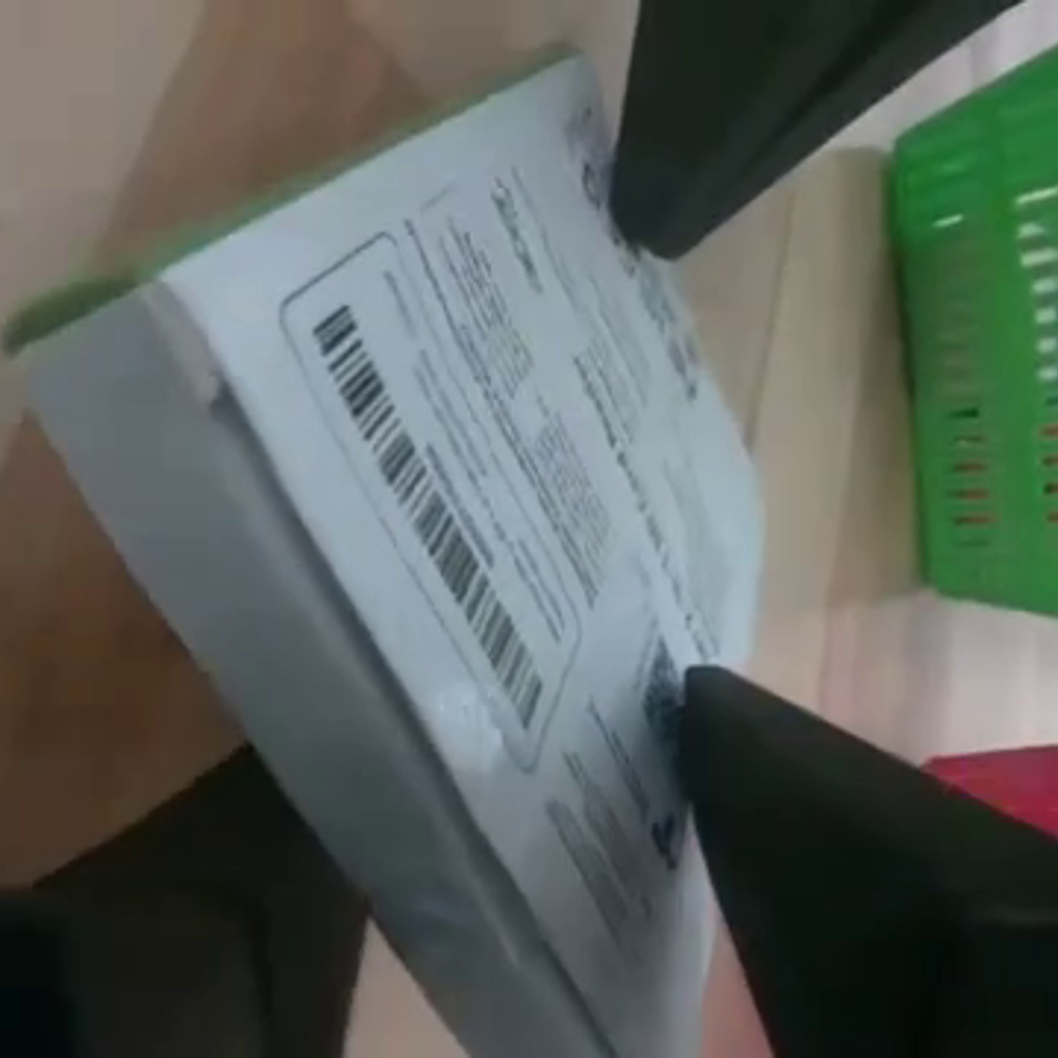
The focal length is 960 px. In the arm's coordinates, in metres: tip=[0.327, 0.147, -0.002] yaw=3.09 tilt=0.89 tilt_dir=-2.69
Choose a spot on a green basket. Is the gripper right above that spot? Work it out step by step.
Green basket: pixel (1047, 180)
Spot straight below the gripper: (538, 696)
Offset right in the image ≈ 0.144 m
Offset up in the image ≈ 0.097 m
Image right, in the arm's axes = (cos(yaw), sin(yaw)) = (cos(3.09), sin(3.09)) = (-0.999, 0.052)
Image up, in the arm's axes = (-sin(yaw), cos(yaw)) = (-0.052, -0.999)
Move = offset right * image right + offset up * image up = 0.144 * (-0.999, 0.052) + 0.097 * (-0.052, -0.999) = (-0.149, -0.089) m
Goal = tip + move = (0.327, 0.147) + (-0.149, -0.089) = (0.178, 0.058) m
Distance to move = sqrt((-0.149)^2 + (-0.089)^2) = 0.174 m
Lined up (within 0.02 m)? 0.174 >= 0.02, so no
